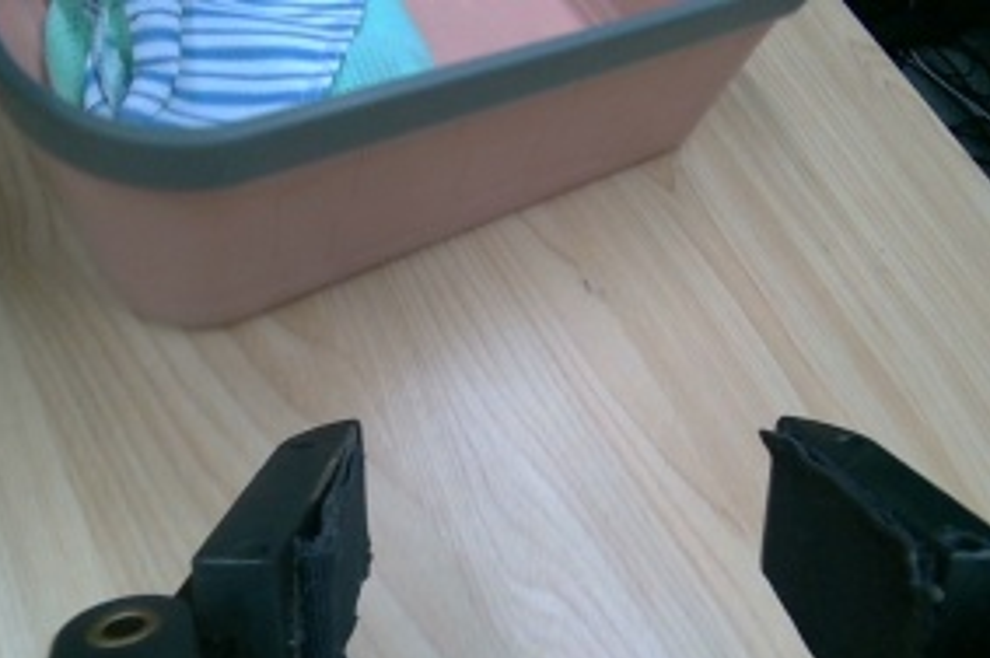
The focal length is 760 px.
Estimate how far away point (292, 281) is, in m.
0.234
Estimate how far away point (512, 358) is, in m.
0.260
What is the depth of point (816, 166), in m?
0.347
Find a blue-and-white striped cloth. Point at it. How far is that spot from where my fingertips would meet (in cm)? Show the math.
Where the fingertips would meet: pixel (562, 463), depth ≈ 11.2 cm
Blue-and-white striped cloth: pixel (239, 61), depth ≈ 24.6 cm
Ahead = object depth - fingertip depth = 24.6 - 11.2 = 13.4 cm
Right of the fingertips ≈ -9.4 cm
Down from the fingertips ≈ -12.3 cm
Straight-line distance = √(ahead² + right² + down²) = √(13.4² + (-9.4)² + (-12.3)²) = 20.5 cm
